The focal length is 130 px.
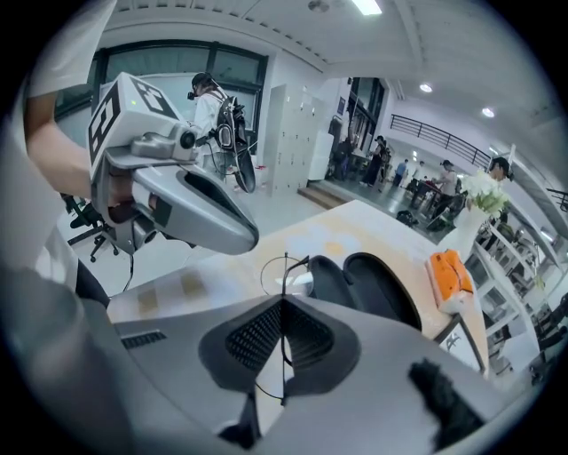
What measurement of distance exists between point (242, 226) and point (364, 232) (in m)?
0.348

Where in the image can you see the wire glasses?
(282,267)

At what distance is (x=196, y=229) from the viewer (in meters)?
0.081

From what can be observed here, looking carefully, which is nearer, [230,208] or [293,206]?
[230,208]

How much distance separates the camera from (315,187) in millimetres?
2686

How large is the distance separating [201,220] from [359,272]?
237 millimetres

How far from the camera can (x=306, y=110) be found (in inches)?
69.43

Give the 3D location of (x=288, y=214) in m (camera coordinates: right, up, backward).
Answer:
(0.042, 0.199, -1.961)

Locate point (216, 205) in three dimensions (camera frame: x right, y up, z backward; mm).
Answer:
(-53, 17, -94)

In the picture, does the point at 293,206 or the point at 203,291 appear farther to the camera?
the point at 293,206

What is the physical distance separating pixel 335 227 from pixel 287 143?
2106mm

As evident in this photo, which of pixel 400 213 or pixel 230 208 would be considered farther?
pixel 400 213

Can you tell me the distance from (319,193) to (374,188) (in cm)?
190.3

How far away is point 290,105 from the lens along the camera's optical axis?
5.180 feet

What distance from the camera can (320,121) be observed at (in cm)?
204.1

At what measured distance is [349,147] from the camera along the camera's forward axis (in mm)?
2818

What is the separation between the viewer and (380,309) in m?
0.153

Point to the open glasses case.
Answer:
(377, 287)

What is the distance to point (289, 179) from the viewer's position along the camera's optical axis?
2.385 meters
